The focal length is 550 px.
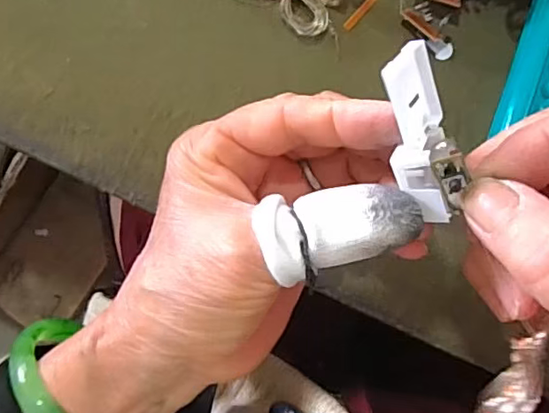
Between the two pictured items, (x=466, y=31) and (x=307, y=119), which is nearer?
(x=307, y=119)

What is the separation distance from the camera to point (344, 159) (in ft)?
0.692

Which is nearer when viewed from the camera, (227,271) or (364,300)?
(227,271)

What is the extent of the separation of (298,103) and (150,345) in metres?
0.097

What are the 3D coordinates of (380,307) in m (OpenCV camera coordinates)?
(0.049, 0.047, 0.269)

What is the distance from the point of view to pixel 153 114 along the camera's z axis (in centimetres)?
26.2

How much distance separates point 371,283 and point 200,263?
0.374 feet

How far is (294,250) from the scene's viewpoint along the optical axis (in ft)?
0.566

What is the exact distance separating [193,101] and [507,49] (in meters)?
0.155

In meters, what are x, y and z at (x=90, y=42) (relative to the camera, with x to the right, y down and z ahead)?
(-0.091, -0.081, 0.258)

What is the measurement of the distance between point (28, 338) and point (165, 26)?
0.156 metres

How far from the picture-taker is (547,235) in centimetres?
14.7

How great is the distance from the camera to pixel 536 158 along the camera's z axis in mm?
162

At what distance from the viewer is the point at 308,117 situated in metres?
0.180

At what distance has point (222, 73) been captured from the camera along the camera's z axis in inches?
10.44

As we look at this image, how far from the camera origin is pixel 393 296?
269 mm

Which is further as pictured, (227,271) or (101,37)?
(101,37)

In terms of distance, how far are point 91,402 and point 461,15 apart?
0.240m

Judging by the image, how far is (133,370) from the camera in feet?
0.658

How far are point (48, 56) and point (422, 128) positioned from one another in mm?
189

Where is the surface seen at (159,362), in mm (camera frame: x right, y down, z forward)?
(-40, 54, 194)
